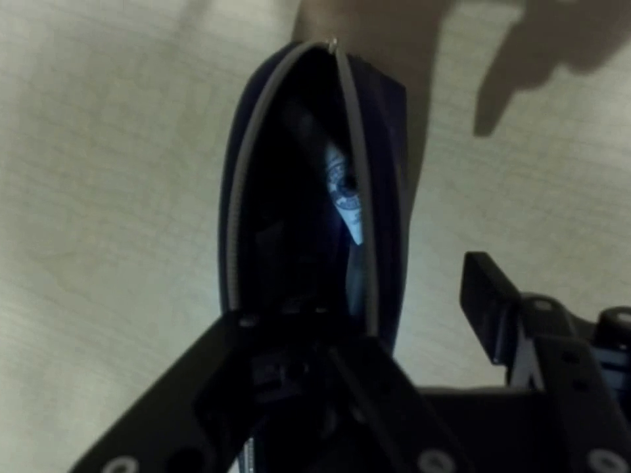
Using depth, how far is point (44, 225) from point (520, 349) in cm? 25.7
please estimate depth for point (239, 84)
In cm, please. 23.1
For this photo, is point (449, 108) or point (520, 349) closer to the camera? point (520, 349)
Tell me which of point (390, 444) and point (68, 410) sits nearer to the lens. point (390, 444)
